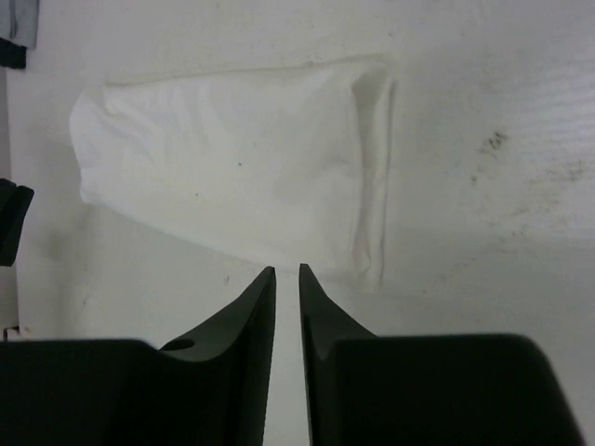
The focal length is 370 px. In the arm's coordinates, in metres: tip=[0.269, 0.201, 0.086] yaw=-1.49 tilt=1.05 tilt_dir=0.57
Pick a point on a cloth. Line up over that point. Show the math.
Cloth: pixel (258, 166)
Going straight down, the gripper lands at: (369, 259)
Offset right in the picture ≈ -0.080 m
Offset up in the picture ≈ 0.060 m
Picture right, in the arm's axes = (cos(yaw), sin(yaw)) = (cos(-1.49), sin(-1.49)) = (0.081, -0.997)
Picture up, in the arm's axes = (-sin(yaw), cos(yaw)) = (0.997, 0.081)
Move = offset right × picture right + offset up × picture up = -0.080 × (0.081, -0.997) + 0.060 × (0.997, 0.081) = (0.053, 0.085) m
New position = tip + move = (0.269, 0.201) + (0.053, 0.085) = (0.322, 0.286) m
Distance to move = √(0.053² + 0.085²) = 0.100 m
Lined up already (within 0.02 m)? 0.100 ≥ 0.02, so no
